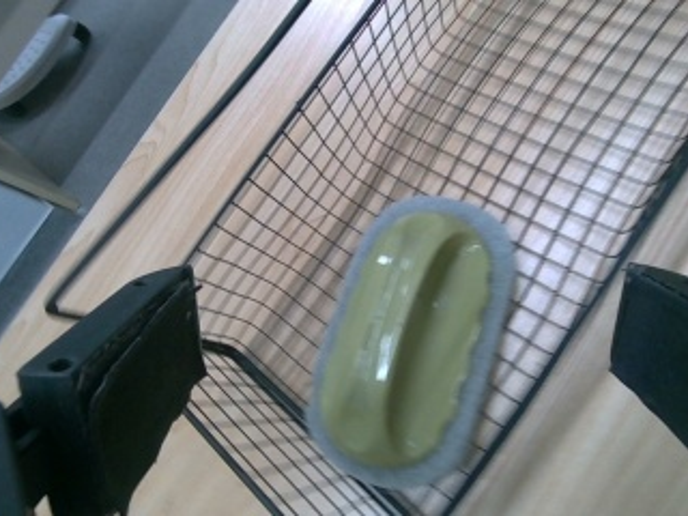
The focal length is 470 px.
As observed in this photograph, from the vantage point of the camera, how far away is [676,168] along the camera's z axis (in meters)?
0.210

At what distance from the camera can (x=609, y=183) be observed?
21.9 centimetres

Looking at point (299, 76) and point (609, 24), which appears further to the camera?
point (299, 76)

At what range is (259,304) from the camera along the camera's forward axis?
0.270 metres

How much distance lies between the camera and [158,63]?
1386mm

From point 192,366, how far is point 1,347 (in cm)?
36.0

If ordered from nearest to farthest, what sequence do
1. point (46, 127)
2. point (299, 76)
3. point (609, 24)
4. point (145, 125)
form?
point (609, 24) → point (299, 76) → point (145, 125) → point (46, 127)

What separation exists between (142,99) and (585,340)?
1.435 m

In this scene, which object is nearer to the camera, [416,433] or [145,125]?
[416,433]

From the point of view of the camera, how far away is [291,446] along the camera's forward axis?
0.807 feet

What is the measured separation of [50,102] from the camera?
1.547 m

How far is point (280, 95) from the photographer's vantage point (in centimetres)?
32.4

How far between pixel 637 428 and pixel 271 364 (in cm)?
17.7

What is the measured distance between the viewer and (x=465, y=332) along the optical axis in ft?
0.664

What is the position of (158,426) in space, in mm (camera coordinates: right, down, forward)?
(-30, 27, 76)

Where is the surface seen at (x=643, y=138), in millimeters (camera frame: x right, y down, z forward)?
(145, -57, 220)

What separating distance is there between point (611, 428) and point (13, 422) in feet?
0.690
